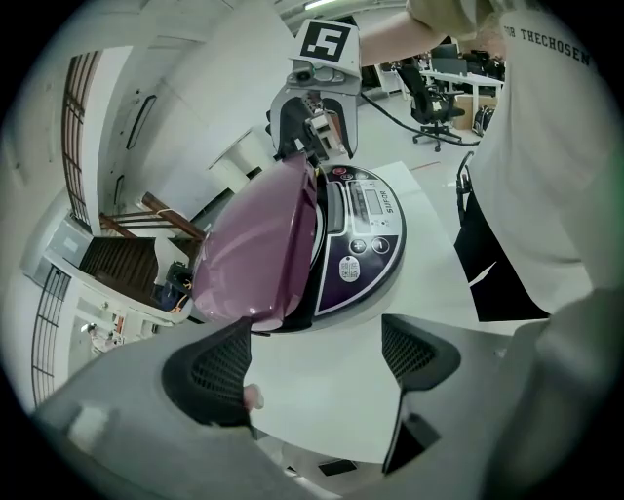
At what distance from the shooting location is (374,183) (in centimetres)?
16.8

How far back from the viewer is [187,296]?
70.5 cm

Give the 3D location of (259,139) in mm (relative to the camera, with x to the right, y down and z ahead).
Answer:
(-977, -1886, 2197)

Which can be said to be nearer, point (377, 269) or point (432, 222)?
point (377, 269)

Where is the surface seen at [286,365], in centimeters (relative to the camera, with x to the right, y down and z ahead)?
(-6.9, 29.1, 29.2)

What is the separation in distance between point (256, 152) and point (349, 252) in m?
2.660

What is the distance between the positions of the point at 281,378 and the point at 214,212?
3.477m

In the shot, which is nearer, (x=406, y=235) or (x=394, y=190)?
(x=406, y=235)

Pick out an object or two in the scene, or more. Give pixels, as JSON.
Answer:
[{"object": "lid", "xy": [259, 245]}]

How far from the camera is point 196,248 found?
229.8 centimetres

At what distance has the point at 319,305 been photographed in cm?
11.4

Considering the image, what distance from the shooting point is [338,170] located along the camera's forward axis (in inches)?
7.86

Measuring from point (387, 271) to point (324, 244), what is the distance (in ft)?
0.198

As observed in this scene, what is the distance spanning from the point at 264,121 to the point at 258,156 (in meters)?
0.624

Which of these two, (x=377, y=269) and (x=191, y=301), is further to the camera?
(x=191, y=301)

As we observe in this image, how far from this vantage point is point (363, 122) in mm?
2347

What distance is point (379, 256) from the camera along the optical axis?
4.69 inches

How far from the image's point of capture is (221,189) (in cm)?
298.5
